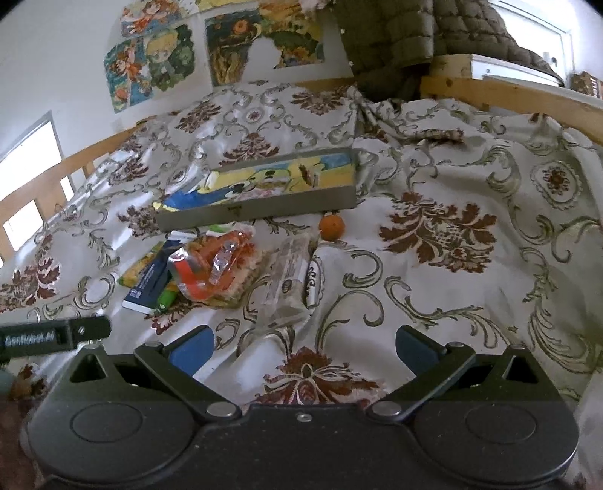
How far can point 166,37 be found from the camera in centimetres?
88.8

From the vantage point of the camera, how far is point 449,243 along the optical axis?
29.9 cm

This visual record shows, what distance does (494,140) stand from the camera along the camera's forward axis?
0.978 ft

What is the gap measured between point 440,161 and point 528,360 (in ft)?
1.448

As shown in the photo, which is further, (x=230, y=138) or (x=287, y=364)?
(x=230, y=138)

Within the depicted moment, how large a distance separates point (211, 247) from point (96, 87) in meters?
1.459

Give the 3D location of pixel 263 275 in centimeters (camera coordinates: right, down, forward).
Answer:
(-4.8, 1.8, 32.3)

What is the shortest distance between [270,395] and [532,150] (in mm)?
418

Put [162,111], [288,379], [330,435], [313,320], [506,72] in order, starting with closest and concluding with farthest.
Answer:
[330,435] → [288,379] → [313,320] → [506,72] → [162,111]

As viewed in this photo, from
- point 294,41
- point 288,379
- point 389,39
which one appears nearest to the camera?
point 288,379

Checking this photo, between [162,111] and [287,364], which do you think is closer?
[287,364]

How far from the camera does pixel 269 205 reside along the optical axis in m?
0.407

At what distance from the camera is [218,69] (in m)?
1.029

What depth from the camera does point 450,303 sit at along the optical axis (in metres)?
0.232

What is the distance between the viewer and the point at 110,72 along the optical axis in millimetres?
922

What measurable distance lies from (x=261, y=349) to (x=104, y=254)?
34.7 cm

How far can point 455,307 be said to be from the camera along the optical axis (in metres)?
0.224

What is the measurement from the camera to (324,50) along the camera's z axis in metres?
1.020

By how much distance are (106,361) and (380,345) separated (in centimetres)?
19.6

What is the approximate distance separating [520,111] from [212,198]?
0.634 meters

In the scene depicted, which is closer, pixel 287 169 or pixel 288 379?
pixel 288 379

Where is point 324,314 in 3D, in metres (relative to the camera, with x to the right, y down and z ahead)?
(0.017, 0.048, 0.248)

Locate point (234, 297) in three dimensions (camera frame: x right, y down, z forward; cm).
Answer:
(-7.5, 4.0, 29.3)
